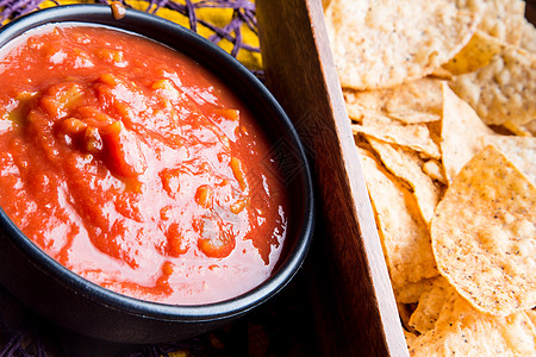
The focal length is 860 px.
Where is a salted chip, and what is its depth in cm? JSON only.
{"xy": [398, 225], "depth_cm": 32.7}
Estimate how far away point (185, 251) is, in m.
0.27
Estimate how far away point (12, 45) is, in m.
0.28
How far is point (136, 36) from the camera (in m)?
0.31
